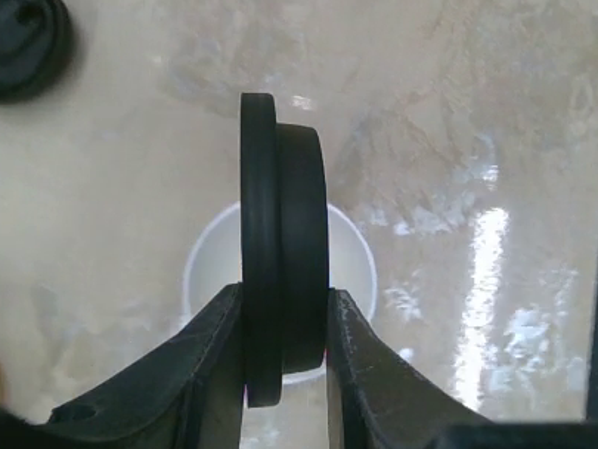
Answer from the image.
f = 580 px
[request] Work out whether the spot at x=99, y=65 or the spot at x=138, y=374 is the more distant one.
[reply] the spot at x=99, y=65
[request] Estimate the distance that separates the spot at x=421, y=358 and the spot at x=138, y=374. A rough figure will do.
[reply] roughly 28 centimeters
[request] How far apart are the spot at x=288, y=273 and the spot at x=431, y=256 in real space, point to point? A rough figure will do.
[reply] roughly 24 centimeters
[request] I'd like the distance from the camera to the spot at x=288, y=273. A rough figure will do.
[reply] roughly 13 centimeters
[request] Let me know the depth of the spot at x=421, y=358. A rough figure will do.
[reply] roughly 34 centimeters
